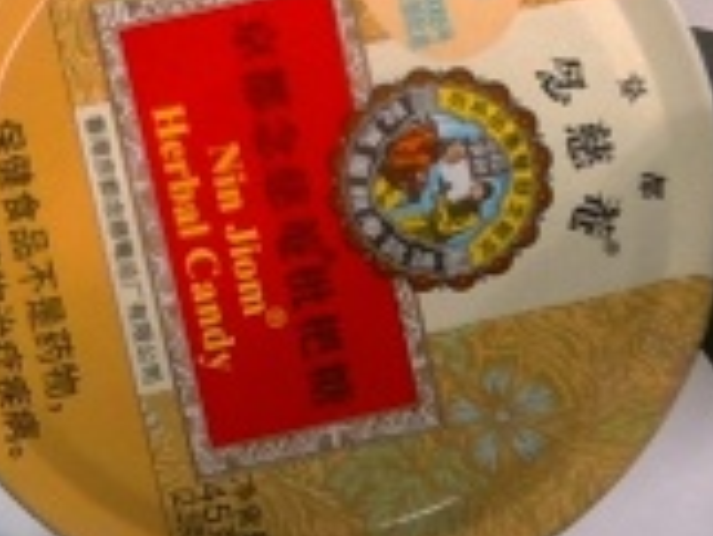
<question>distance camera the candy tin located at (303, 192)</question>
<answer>7.7 cm or so.</answer>
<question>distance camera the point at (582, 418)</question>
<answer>8.6 cm or so.</answer>
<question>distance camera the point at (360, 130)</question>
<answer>7.7 cm or so.</answer>
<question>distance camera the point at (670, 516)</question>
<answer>23.4 cm or so.</answer>
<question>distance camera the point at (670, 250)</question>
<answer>8.5 cm or so.</answer>
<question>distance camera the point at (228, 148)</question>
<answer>7.5 cm or so.</answer>
